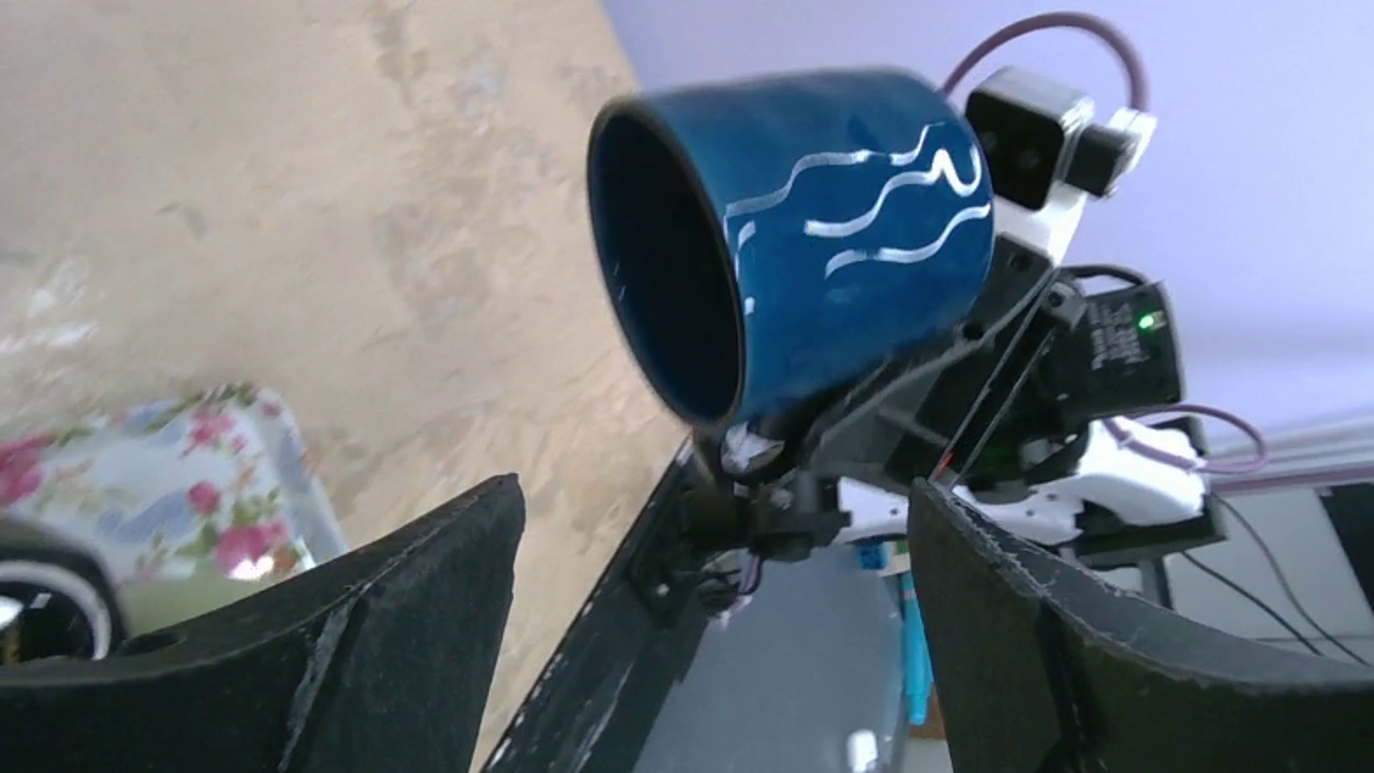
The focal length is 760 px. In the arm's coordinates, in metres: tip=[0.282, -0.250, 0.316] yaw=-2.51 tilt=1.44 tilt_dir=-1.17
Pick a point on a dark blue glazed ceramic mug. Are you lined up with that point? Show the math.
Dark blue glazed ceramic mug: pixel (791, 188)
Where the gripper would land if lowered vertically: (50, 610)
Gap right in the image ≈ 0.000 m
Gap up in the image ≈ 0.067 m
Image right, in the arm's axes = (cos(yaw), sin(yaw)) = (cos(-2.51), sin(-2.51)) = (-0.807, -0.590)
Image up, in the arm's axes = (-sin(yaw), cos(yaw)) = (0.590, -0.807)
Move = gap right × image right + gap up × image up = 0.000 × (-0.807, -0.590) + 0.067 × (0.590, -0.807) = (0.040, -0.054) m
Goal = tip + move = (0.282, -0.250) + (0.040, -0.054) = (0.322, -0.304) m
Length of the move = √(0.040² + (-0.054)²) = 0.067 m
Lined up (within 0.02 m)? 0.067 ≥ 0.02, so no
